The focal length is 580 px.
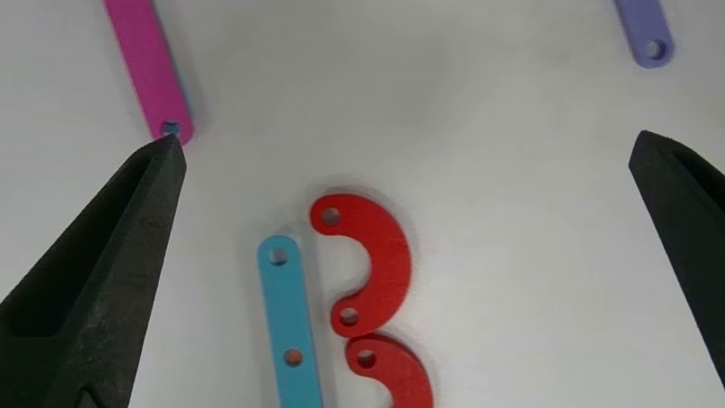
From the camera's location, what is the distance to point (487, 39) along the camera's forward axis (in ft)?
0.91

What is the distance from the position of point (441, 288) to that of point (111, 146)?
0.584 ft

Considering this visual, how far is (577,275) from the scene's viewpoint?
290mm

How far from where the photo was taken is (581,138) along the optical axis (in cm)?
28.2

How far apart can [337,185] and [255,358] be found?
0.10 m

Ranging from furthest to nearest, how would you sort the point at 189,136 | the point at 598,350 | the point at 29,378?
the point at 598,350, the point at 189,136, the point at 29,378

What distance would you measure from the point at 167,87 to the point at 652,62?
231mm

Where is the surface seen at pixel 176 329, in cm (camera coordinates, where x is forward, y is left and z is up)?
(29.4, 9.4, -6.3)

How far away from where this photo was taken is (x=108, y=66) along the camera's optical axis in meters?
0.28

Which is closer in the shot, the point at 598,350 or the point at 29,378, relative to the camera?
the point at 29,378

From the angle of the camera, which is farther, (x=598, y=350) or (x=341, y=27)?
(x=598, y=350)

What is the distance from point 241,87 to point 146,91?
1.72 inches

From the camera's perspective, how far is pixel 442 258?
289mm

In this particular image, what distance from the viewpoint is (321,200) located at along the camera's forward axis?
0.28m

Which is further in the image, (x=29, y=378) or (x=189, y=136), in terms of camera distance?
(x=189, y=136)

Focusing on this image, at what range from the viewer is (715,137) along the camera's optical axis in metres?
0.28

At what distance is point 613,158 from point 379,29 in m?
0.13

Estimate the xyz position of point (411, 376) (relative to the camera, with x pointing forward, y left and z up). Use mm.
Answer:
(289, -24, -85)

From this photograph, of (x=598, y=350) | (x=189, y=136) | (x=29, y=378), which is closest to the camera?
(x=29, y=378)

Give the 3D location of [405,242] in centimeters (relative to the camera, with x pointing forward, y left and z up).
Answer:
(28.1, -2.1, -1.8)

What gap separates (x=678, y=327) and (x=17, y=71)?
354mm

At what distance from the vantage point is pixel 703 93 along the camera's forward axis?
0.915ft

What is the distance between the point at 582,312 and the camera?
29.3 centimetres
